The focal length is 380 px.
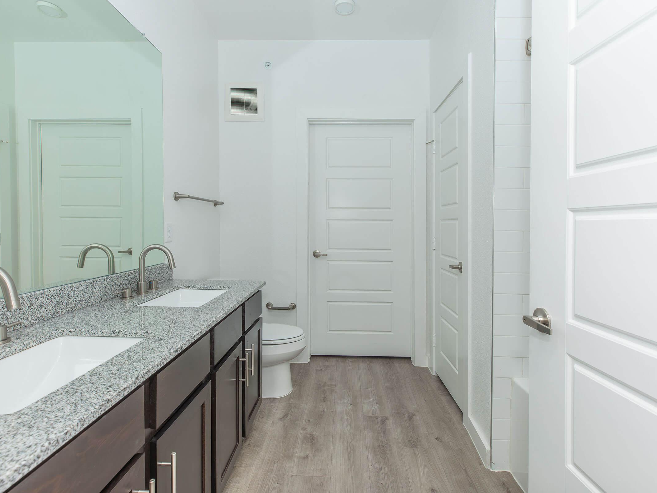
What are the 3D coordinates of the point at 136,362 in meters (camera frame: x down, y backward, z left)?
(0.26, -0.84, 0.43)

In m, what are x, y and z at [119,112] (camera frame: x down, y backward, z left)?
(-0.58, -1.65, 0.91)

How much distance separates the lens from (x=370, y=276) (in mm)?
3142

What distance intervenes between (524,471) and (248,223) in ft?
7.76

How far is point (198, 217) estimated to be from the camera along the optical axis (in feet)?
8.62

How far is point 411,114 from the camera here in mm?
2969

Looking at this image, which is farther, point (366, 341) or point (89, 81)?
point (366, 341)

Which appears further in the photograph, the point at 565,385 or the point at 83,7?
the point at 83,7

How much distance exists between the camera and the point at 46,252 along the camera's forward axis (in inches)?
48.7

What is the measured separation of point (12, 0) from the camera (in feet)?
3.64

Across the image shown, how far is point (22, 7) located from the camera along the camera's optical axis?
1.15m

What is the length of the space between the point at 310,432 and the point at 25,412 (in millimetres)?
1641

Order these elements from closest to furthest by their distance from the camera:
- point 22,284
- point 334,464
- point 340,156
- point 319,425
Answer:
point 22,284 → point 334,464 → point 319,425 → point 340,156

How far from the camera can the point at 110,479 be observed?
0.71 metres

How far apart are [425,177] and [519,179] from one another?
137cm

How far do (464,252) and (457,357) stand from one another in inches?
26.4

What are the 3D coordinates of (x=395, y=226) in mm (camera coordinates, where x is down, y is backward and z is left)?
(-161, -3101, -547)

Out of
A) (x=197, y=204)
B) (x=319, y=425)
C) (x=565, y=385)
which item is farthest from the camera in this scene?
(x=197, y=204)

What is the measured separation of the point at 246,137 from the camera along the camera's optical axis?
3.02 metres

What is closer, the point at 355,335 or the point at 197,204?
the point at 197,204

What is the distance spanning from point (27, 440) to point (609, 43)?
124 centimetres

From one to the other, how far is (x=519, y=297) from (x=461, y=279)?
1.76 feet

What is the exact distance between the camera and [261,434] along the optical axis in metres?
2.01
